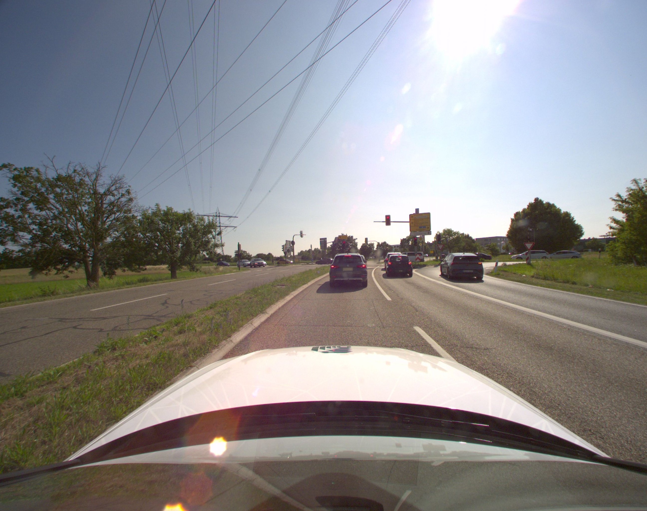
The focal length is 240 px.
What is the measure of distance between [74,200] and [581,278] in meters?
25.9

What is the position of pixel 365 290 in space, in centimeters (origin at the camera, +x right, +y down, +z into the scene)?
(159, 151, 1026)

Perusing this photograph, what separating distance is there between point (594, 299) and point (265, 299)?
10.2m

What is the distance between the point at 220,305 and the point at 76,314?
12.9 feet

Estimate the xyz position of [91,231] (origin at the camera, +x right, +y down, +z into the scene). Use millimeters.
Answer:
(-13728, -1274, 14030)

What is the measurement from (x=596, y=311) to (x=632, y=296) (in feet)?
12.5

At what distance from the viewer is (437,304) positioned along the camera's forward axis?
23.5 feet

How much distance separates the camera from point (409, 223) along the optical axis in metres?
32.9

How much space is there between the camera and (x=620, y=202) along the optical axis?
18.5 m

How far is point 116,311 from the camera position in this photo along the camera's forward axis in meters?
6.92

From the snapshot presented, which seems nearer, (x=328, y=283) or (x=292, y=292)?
(x=292, y=292)

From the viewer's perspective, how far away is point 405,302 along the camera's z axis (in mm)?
7534

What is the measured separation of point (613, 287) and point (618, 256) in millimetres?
13172

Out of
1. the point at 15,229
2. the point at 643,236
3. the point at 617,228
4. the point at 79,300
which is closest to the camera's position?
the point at 79,300

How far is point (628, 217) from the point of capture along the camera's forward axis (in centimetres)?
1788

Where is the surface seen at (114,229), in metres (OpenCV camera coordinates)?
(-13.19, -1.48, 14.96)

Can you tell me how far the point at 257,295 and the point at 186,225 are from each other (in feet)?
43.8

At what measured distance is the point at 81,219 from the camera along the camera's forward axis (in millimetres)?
11881

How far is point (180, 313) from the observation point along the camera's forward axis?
6505mm

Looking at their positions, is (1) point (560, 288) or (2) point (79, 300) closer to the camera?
(2) point (79, 300)

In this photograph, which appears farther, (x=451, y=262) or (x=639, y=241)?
(x=639, y=241)

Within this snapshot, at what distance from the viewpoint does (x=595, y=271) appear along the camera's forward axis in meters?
13.5

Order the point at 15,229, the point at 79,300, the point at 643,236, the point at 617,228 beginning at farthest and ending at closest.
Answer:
the point at 617,228, the point at 643,236, the point at 15,229, the point at 79,300
